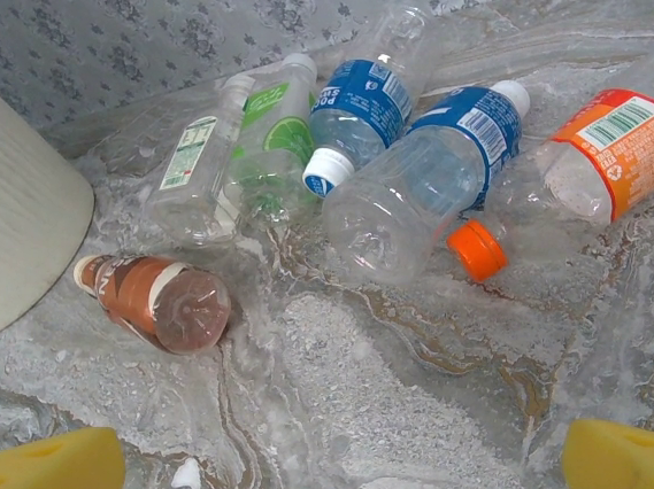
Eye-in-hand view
- Check the distance from my fingertips to the blue-labelled bottle near x=386, y=217. Answer in a sentence.
- The blue-labelled bottle near x=386, y=217 sits 139 mm from the gripper's fingertips.
- The brown bottle near x=171, y=303 left of the gripper? Return a boolean.
- true
- What's the approach distance from the fingertips to the brown bottle near x=171, y=303? Answer in a sentence.
- To be level with the brown bottle near x=171, y=303, the gripper must still advance 167 mm.
